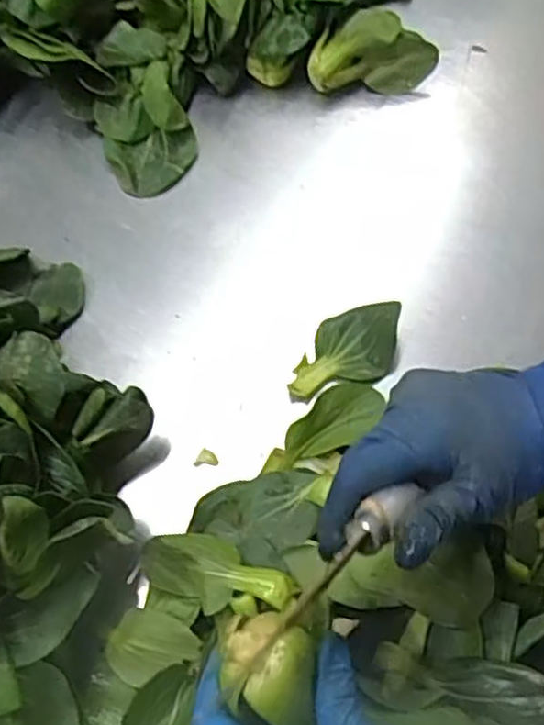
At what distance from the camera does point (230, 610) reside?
40.0cm

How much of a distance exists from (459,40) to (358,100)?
4.27 inches

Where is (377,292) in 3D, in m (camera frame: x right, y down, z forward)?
(0.077, -0.049, 0.525)

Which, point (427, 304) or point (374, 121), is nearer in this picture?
point (427, 304)

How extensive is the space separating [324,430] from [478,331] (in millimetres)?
141

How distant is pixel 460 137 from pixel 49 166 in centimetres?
32.4

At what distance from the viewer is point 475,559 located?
0.390 m

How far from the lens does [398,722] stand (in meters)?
0.307

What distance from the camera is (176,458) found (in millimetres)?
504

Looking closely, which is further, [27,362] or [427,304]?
[427,304]

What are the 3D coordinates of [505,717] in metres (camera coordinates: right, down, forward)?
(0.120, 0.182, 0.354)

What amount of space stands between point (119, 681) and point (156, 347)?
0.226 metres

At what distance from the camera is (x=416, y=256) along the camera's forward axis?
53.3 cm

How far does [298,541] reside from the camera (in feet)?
1.388

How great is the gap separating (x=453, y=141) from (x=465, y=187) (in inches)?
1.77

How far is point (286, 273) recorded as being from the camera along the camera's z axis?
53.7cm

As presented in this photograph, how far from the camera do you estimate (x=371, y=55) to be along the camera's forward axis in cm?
57.6

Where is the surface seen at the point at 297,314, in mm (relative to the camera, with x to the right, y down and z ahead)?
(19, -33, 522)

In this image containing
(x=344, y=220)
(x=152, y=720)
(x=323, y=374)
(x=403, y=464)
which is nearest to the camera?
(x=403, y=464)

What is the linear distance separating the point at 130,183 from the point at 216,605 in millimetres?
333

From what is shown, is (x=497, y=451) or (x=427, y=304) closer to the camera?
(x=497, y=451)

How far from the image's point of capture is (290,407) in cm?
49.6

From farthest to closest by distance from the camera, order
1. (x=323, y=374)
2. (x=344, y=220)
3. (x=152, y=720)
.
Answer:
(x=344, y=220)
(x=323, y=374)
(x=152, y=720)
